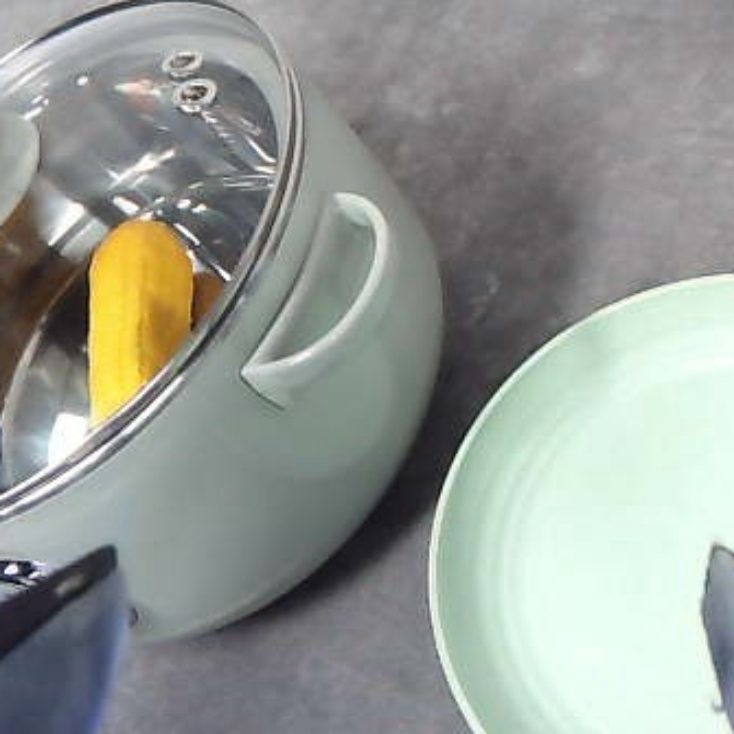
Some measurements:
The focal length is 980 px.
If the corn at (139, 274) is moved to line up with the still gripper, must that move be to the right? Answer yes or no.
Yes
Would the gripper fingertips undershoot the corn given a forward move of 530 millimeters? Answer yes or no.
No
